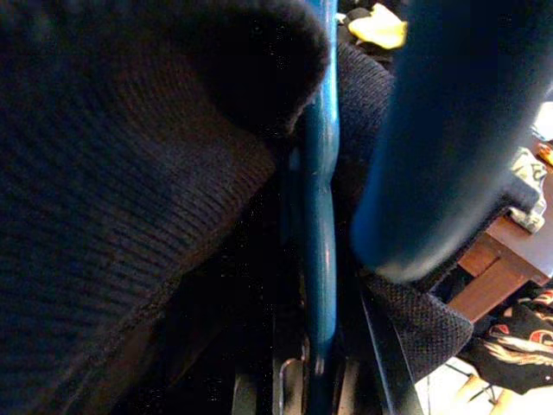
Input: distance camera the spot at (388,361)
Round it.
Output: 7 centimetres
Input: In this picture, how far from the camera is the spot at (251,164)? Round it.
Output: 7 centimetres
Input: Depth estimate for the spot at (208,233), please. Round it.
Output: 6 centimetres
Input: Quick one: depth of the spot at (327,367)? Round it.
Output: 7 centimetres
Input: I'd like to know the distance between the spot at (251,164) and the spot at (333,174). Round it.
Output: 2 centimetres
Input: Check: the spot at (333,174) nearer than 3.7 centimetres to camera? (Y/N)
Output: N
